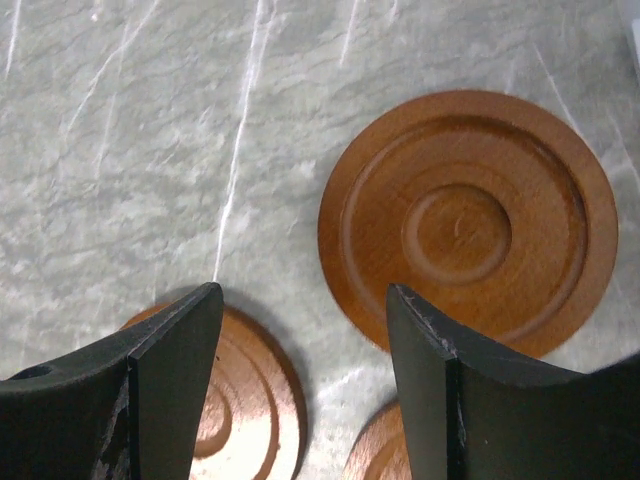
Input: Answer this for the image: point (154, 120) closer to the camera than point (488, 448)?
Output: no
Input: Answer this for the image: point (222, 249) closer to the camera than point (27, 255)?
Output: yes
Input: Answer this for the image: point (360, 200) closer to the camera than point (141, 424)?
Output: no
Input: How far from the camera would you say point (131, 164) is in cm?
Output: ~21.8 centimeters
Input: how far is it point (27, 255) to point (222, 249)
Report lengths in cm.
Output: ~12.1 centimeters
